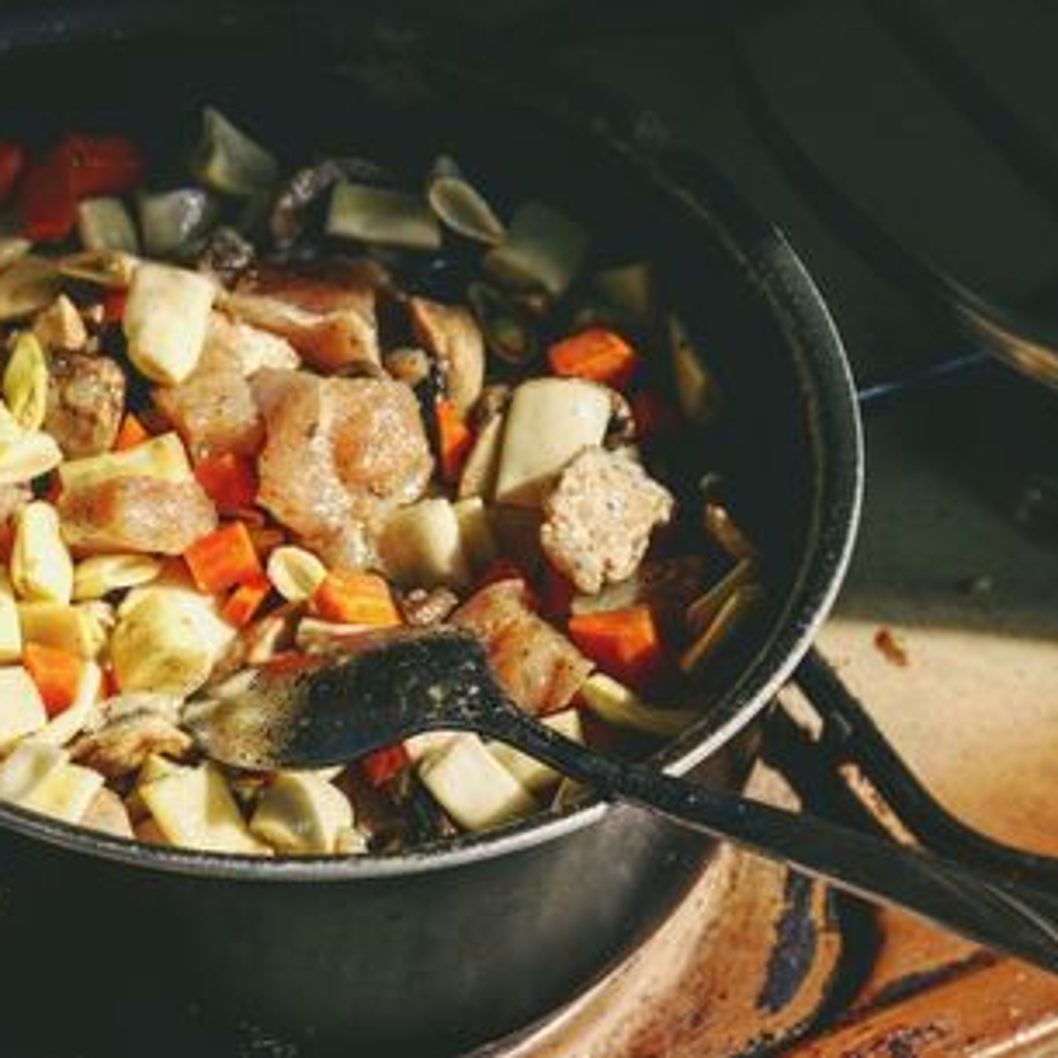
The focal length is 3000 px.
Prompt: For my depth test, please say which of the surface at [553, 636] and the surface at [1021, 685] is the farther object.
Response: surface at [1021, 685]

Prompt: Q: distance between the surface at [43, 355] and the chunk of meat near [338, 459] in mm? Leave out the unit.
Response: 64

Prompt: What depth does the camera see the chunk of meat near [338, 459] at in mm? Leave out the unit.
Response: 581

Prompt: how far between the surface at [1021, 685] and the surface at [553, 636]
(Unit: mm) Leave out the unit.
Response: 145

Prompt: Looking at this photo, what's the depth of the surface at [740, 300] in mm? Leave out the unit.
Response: 591

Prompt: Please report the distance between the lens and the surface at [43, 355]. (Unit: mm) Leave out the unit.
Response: 595

